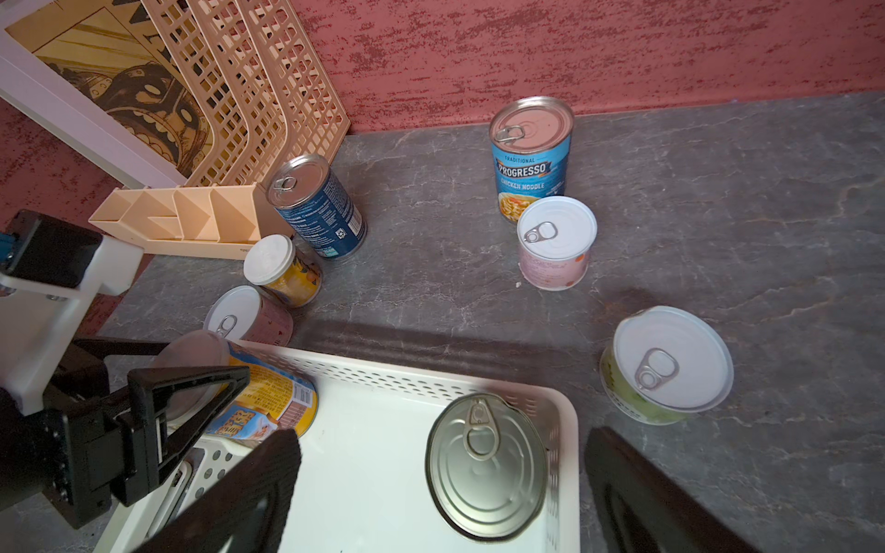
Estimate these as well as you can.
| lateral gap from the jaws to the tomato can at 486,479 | 2.8 cm right |
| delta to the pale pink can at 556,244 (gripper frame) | 11.5 cm right, 2.6 cm down, 22.3 cm forward |
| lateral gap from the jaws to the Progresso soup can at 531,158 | 9.2 cm right |
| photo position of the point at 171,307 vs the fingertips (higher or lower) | higher |
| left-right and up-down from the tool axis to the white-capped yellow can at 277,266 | 19.3 cm left, 7.3 cm down |
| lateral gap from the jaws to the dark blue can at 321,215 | 14.7 cm left |
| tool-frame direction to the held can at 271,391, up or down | down |
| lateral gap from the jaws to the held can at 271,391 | 15.3 cm left |
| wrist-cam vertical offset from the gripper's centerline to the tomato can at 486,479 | 9.8 cm down |
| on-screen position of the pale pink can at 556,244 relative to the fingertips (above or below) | above |
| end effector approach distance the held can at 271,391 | 14.4 cm |
